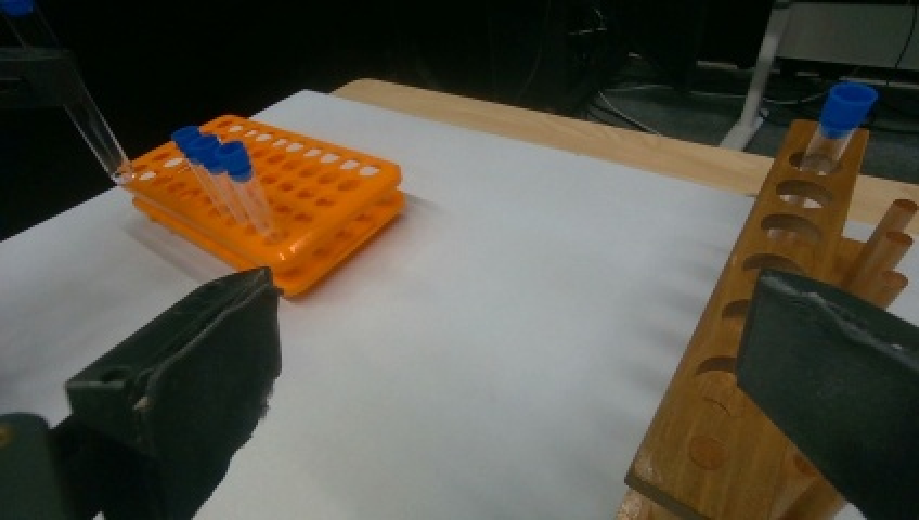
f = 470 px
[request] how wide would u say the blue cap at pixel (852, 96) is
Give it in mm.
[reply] about 16 mm
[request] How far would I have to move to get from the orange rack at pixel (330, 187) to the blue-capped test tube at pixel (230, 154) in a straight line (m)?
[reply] about 0.09 m
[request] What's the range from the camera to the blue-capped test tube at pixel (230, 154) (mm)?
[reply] about 255 mm
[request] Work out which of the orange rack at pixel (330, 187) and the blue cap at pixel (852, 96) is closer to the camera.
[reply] the blue cap
